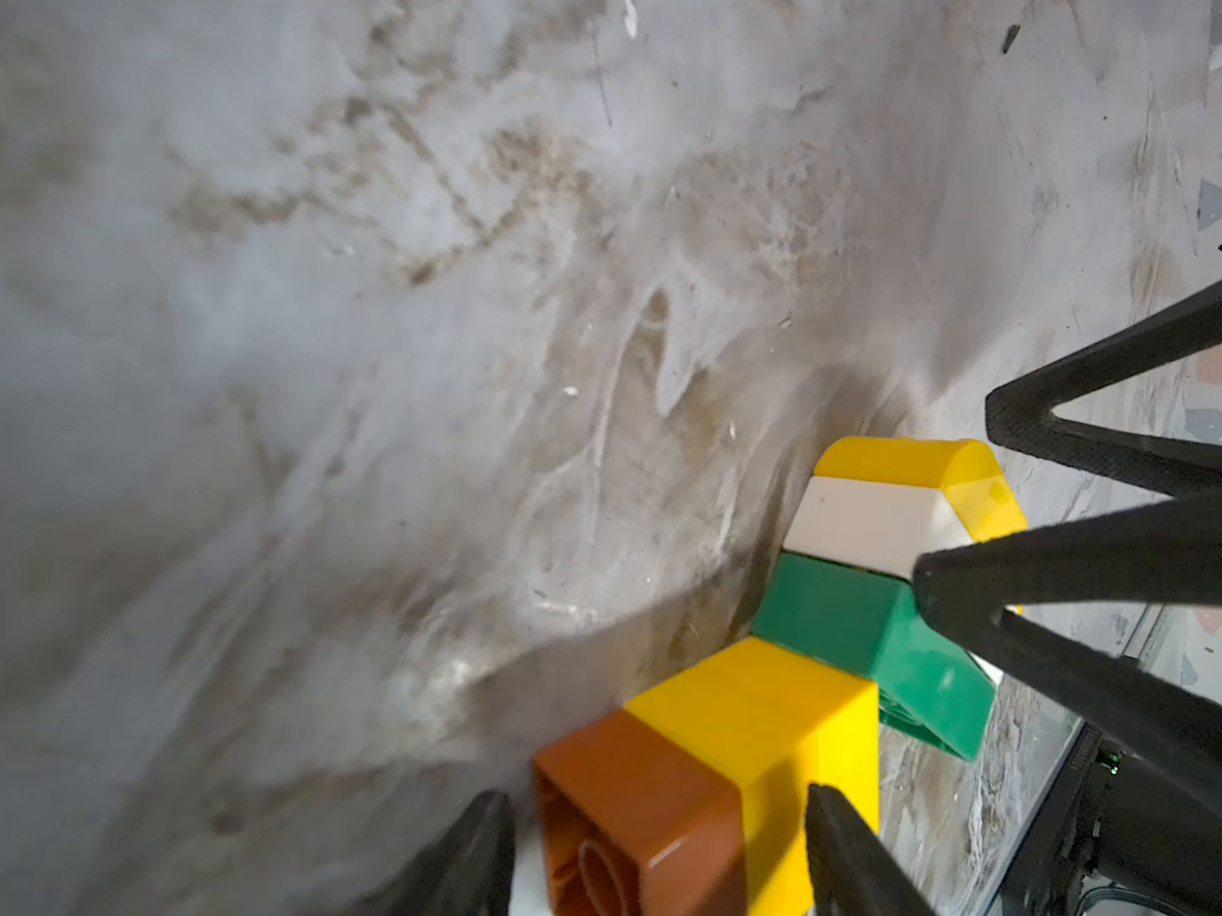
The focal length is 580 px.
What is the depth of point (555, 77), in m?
0.092
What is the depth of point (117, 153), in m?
0.061
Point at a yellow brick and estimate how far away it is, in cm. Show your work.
Location: (954, 465)
Opposite edges: (849, 437), (1019, 509)
Apparent size = sqrt((1019 - 849)^2 + (509 - 437)^2) = 185 px
Physical size ≈ 4.4 cm
Distance from the camera = focal length * physical size / apparent size = 580 * 4.4 / 185 = 13.8 cm
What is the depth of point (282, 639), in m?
0.075
